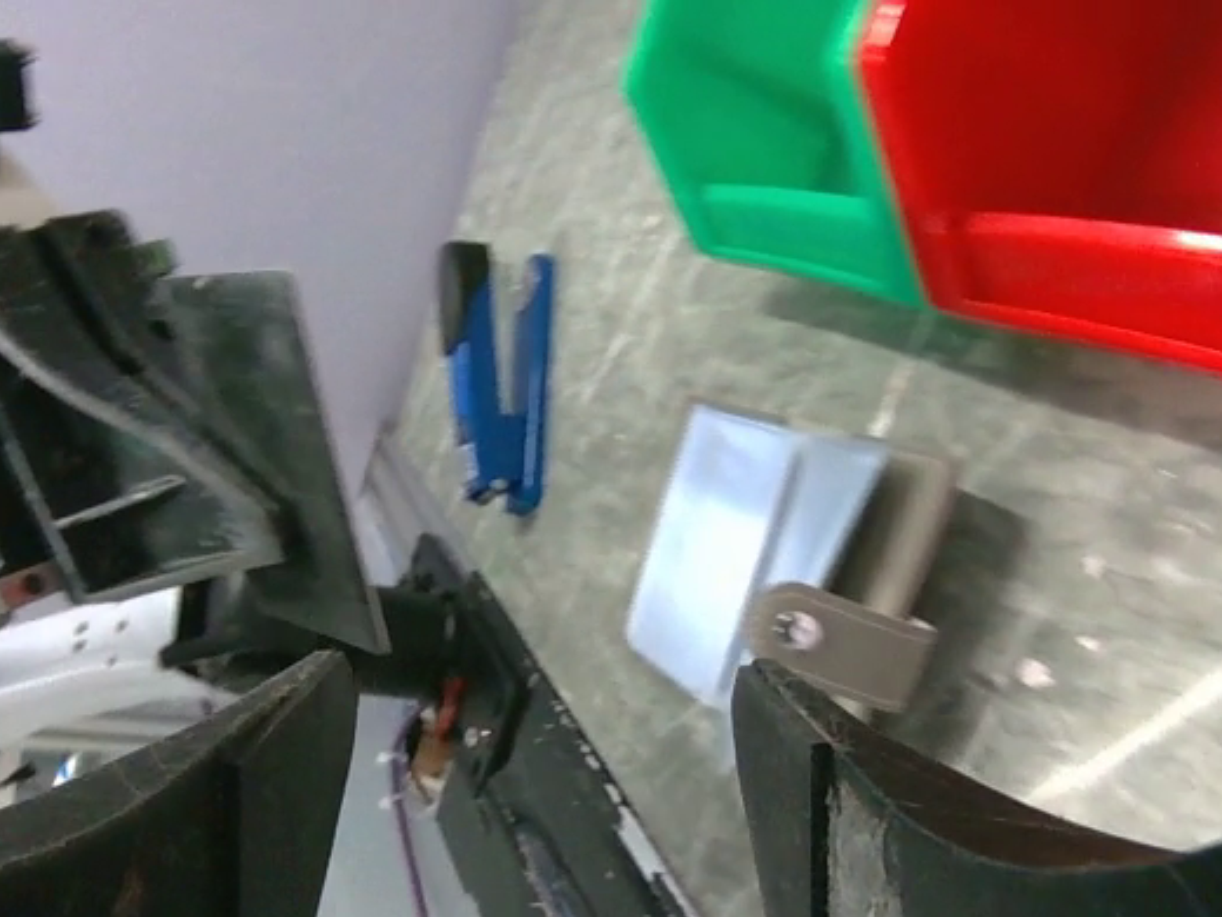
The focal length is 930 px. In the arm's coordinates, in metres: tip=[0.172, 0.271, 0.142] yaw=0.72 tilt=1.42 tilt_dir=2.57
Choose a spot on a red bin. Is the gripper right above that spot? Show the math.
Red bin: pixel (1103, 158)
Spot straight below the gripper: (1079, 736)
Offset right in the image ≈ 0.041 m
Offset up in the image ≈ 0.128 m
Image right, in the arm's axes = (cos(yaw), sin(yaw)) = (cos(0.72), sin(0.72)) = (0.752, 0.659)
Image up, in the arm's axes = (-sin(yaw), cos(yaw)) = (-0.659, 0.752)
Move = offset right × image right + offset up × image up = 0.041 × (0.752, 0.659) + 0.128 × (-0.659, 0.752) = (-0.054, 0.123) m
Goal = tip + move = (0.172, 0.271) + (-0.054, 0.123) = (0.118, 0.394) m
Distance to move = √((-0.054)² + 0.123²) = 0.134 m
Lined up (within 0.02 m)? 0.134 ≥ 0.02, so no
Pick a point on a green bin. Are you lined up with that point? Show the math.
Green bin: pixel (741, 88)
Spot straight below the gripper: (1079, 736)
Offset right in the image ≈ -0.044 m
Offset up in the image ≈ 0.214 m
Image right, in the arm's axes = (cos(yaw), sin(yaw)) = (cos(0.72), sin(0.72)) = (0.752, 0.659)
Image up, in the arm's axes = (-sin(yaw), cos(yaw)) = (-0.659, 0.752)
Move = offset right × image right + offset up × image up = -0.044 × (0.752, 0.659) + 0.214 × (-0.659, 0.752) = (-0.174, 0.132) m
Goal = tip + move = (0.172, 0.271) + (-0.174, 0.132) = (-0.002, 0.403) m
Distance to move = √((-0.174)² + 0.132²) = 0.218 m
Lined up (within 0.02 m)? 0.218 ≥ 0.02, so no
